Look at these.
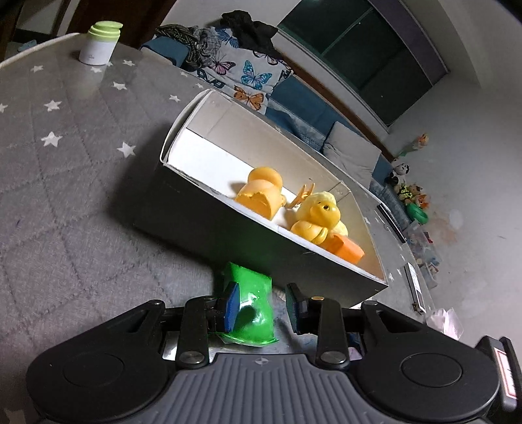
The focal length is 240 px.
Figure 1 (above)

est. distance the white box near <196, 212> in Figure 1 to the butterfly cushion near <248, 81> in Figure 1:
155 cm.
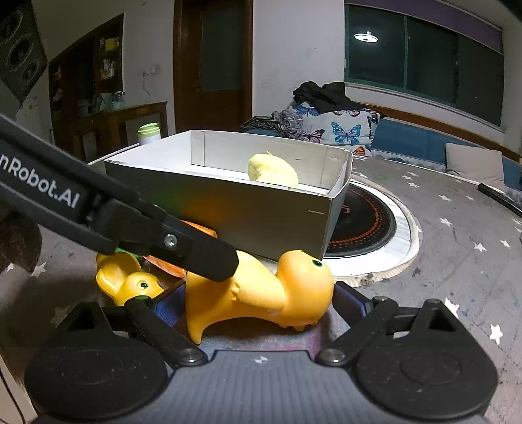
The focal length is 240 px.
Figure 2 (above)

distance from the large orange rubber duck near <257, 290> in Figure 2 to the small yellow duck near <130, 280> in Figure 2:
9 cm.
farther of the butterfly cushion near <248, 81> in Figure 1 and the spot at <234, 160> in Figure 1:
The butterfly cushion near <248, 81> in Figure 1.
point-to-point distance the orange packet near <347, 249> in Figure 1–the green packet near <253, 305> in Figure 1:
15 cm.
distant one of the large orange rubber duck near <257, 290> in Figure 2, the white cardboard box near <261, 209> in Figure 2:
The white cardboard box.
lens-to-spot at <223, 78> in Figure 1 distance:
131 cm.
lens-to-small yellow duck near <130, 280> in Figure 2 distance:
14 cm.
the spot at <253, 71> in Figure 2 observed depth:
185 cm.
